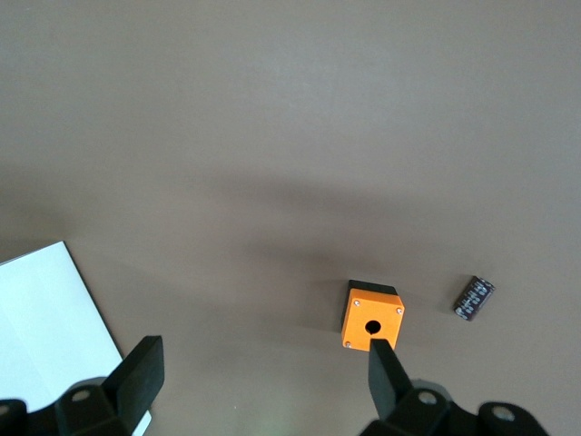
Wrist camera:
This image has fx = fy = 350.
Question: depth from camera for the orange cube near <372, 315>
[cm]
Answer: The depth is 48.1 cm.

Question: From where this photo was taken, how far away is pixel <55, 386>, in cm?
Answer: Maybe 47.0 cm.

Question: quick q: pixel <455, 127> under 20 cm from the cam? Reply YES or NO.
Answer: NO.

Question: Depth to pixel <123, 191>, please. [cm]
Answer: Around 52.9 cm.

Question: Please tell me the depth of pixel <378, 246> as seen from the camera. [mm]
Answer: Approximately 518 mm.

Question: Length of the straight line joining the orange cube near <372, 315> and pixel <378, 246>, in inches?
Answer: ~4.0 in

